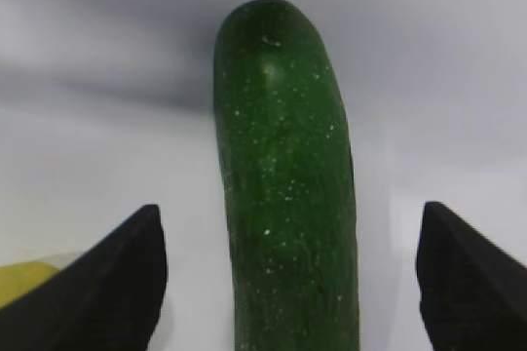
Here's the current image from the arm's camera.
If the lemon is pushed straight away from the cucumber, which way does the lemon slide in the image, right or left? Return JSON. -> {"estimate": "left"}
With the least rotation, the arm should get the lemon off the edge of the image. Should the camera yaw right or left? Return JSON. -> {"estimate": "right"}
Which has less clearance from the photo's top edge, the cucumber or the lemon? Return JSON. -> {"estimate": "the cucumber"}
